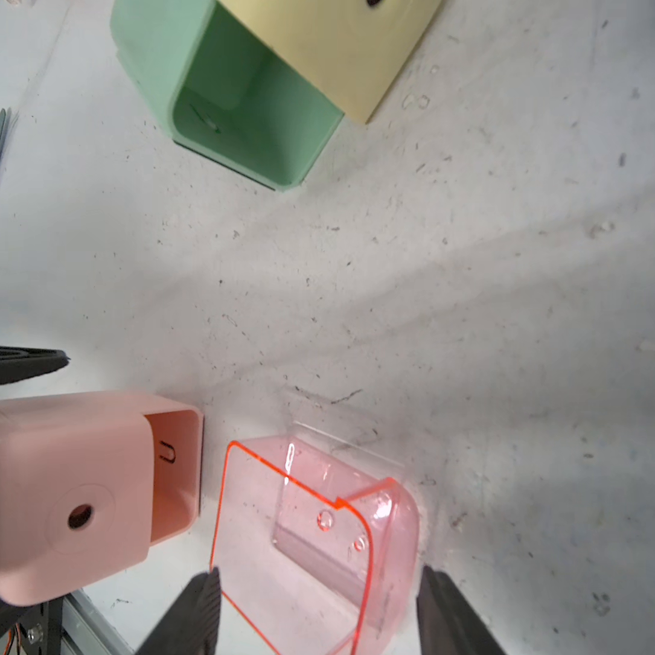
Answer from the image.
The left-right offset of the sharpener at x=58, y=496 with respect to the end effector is 8.7 centimeters to the left.
